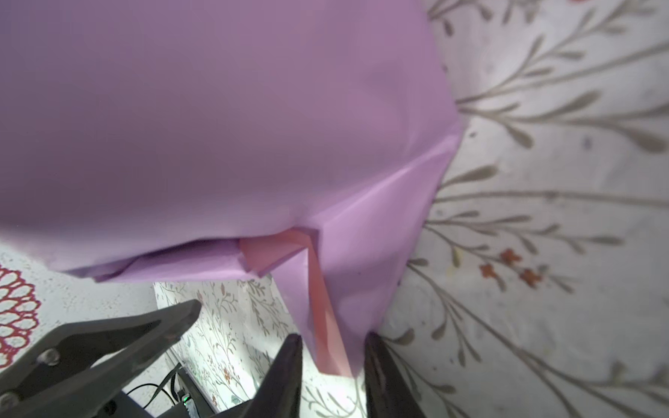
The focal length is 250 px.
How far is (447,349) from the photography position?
7.6 cm

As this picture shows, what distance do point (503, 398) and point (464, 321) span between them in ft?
0.07

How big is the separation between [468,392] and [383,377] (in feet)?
0.08

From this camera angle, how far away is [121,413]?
5.42 inches

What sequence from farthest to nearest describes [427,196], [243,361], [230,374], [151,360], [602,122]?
[230,374]
[243,361]
[151,360]
[427,196]
[602,122]

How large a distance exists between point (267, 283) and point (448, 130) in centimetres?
12.9

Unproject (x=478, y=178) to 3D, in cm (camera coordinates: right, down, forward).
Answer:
(3.5, -0.7, 6.2)

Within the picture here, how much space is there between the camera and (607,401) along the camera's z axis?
5.3 cm

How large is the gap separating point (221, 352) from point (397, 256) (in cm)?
24.4

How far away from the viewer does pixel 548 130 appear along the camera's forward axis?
5.1cm

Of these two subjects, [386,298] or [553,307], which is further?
[386,298]

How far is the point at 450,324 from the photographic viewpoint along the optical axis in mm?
74

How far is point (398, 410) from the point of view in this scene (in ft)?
0.20

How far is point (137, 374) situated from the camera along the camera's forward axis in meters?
0.10

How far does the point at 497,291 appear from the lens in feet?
0.21

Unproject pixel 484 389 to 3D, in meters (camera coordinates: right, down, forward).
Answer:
(0.042, 0.047, 0.071)

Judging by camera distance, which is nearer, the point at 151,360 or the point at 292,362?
the point at 292,362
